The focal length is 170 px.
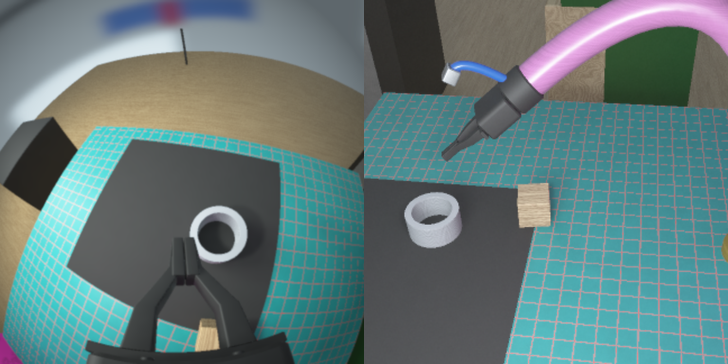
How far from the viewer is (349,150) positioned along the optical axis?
4.361 feet

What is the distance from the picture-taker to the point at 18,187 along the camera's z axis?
2.087 feet

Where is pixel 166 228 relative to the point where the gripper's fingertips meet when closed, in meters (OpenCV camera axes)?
(-0.033, 0.050, 0.213)

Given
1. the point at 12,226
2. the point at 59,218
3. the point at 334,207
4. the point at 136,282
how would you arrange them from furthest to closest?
the point at 12,226, the point at 59,218, the point at 334,207, the point at 136,282

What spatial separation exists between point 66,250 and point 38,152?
2.662 feet

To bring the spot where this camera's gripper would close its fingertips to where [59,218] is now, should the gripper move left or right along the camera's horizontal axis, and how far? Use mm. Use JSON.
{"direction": "left", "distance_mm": 345}

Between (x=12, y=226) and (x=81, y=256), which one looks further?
(x=12, y=226)

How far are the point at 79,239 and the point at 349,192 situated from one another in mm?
751

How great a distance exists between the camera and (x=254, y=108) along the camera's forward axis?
1.80 m

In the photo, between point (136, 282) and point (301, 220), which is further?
point (301, 220)

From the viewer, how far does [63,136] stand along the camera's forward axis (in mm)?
917

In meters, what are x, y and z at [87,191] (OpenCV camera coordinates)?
(-0.260, 0.028, 0.410)

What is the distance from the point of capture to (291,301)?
0.727 feet

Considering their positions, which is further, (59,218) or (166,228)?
(59,218)

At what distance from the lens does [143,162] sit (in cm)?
43.8

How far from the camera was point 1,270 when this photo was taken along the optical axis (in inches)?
36.84

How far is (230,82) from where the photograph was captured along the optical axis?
86.78 inches

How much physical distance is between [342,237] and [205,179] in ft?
1.30

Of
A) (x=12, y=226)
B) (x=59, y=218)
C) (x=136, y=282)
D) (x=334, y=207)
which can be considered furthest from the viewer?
(x=12, y=226)

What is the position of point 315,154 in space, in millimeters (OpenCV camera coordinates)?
(1418, -290, 1362)

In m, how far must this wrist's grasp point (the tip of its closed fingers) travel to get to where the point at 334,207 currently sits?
0.44

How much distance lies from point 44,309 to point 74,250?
0.21 meters

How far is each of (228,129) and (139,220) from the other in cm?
154.2

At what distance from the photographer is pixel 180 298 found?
258 mm

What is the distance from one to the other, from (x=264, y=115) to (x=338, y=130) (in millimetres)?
1223

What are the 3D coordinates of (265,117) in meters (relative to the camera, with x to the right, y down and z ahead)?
(1.002, -0.757, 1.702)
